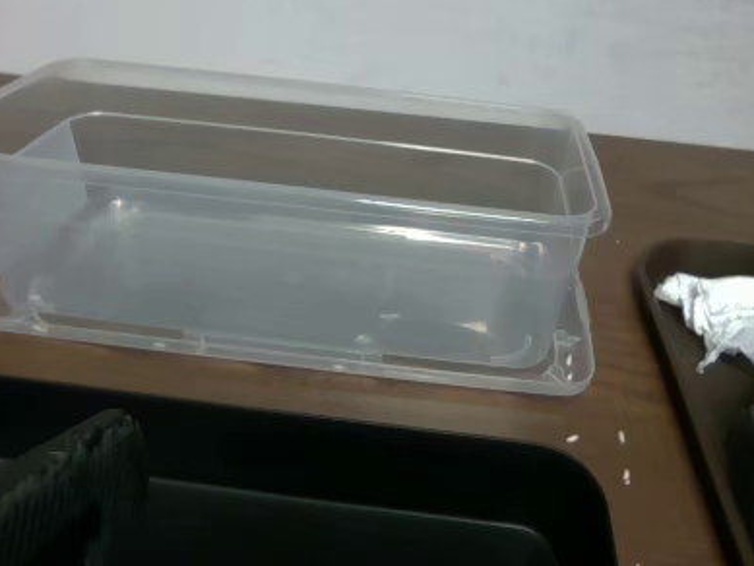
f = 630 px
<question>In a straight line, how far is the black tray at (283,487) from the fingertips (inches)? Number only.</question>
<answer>7.6</answer>
